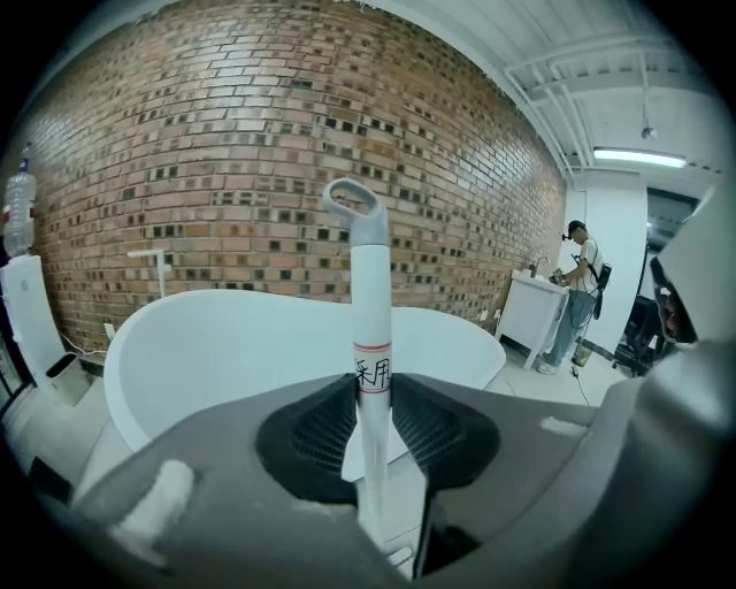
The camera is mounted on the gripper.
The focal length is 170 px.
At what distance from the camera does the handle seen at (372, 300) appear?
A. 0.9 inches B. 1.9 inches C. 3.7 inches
C. 3.7 inches
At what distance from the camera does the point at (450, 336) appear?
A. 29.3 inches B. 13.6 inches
A. 29.3 inches
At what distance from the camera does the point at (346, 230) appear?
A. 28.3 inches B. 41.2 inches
A. 28.3 inches
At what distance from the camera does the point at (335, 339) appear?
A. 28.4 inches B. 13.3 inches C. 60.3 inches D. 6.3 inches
A. 28.4 inches
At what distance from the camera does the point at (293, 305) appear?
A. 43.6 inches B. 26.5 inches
B. 26.5 inches
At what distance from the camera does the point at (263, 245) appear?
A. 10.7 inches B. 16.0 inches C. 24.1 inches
C. 24.1 inches
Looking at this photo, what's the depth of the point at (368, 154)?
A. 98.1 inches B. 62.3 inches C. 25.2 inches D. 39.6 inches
C. 25.2 inches
